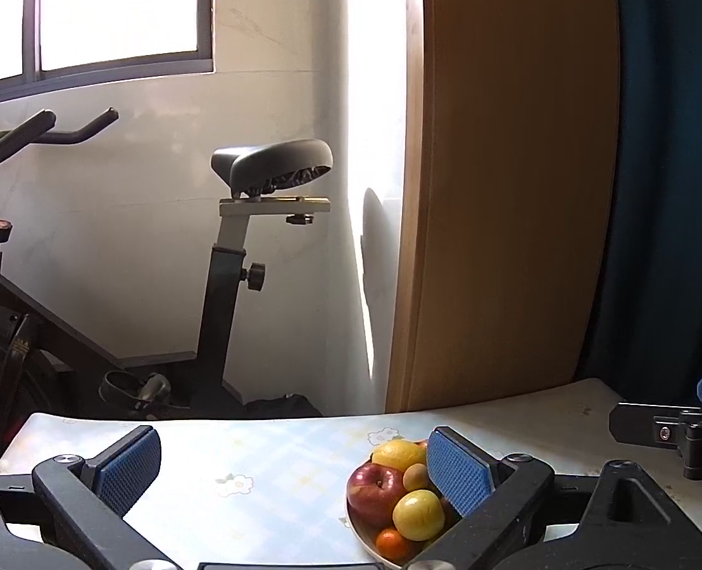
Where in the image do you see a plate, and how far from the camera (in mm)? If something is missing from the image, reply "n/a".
(x=364, y=535), 425 millimeters
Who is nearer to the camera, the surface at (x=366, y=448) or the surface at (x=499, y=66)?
The surface at (x=499, y=66)
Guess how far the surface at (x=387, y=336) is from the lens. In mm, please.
741 millimeters
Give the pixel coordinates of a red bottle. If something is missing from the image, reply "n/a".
n/a
